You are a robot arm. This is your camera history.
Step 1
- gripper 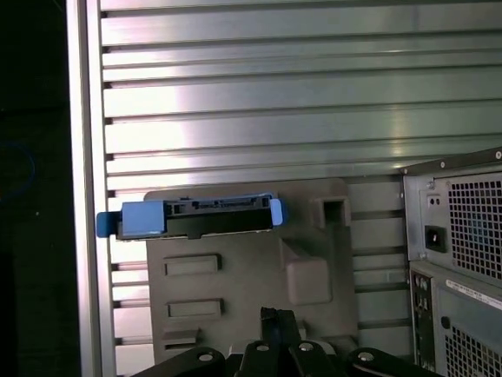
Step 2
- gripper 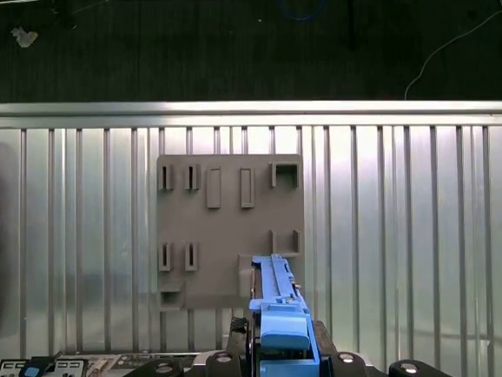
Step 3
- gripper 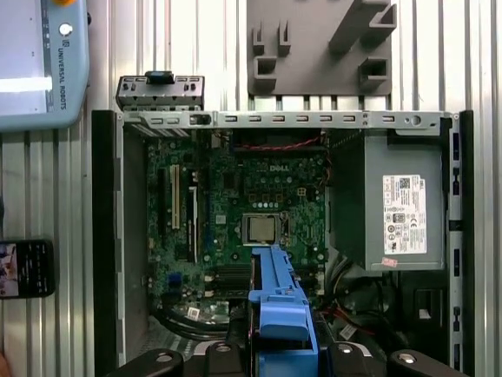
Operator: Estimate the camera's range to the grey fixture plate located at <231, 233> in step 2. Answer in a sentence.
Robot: That's 48.4 cm.
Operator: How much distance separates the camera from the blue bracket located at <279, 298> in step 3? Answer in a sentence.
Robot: The depth is 14.3 cm.
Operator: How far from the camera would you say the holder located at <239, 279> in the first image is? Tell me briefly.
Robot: Depth: 36.5 cm.
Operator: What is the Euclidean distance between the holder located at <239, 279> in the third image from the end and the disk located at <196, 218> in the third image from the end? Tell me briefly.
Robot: About 16.7 cm apart.
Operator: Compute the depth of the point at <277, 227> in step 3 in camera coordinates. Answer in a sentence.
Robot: It's about 46.5 cm away.
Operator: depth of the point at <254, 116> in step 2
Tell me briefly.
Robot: 49.7 cm, roughly.
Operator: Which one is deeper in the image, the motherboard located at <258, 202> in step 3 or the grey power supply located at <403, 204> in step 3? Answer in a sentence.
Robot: The motherboard is farther.
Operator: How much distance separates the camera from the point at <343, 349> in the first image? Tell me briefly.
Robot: Looks like 35.3 cm.
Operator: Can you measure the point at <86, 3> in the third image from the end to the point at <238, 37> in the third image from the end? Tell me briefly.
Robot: Around 17.4 cm.
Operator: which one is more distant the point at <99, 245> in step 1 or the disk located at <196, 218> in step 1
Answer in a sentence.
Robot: The farther one is the point at <99, 245> in step 1.
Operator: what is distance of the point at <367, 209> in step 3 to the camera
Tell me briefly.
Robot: Around 33.2 cm.
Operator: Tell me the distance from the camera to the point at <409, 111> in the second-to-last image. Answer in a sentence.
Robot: It's roughly 50.1 cm from the lens.
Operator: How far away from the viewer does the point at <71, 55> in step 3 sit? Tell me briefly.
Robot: Close to 44.3 cm.
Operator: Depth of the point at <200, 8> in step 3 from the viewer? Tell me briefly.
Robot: Around 49.0 cm.
